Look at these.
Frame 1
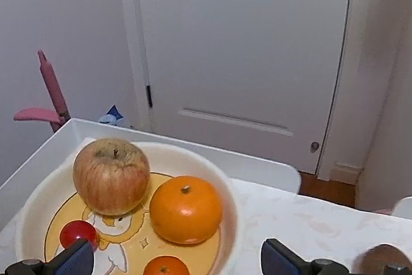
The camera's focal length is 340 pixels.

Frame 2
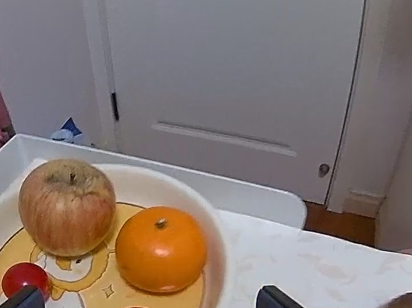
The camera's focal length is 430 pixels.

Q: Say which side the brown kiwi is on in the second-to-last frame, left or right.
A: right
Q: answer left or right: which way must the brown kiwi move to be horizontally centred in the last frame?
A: left
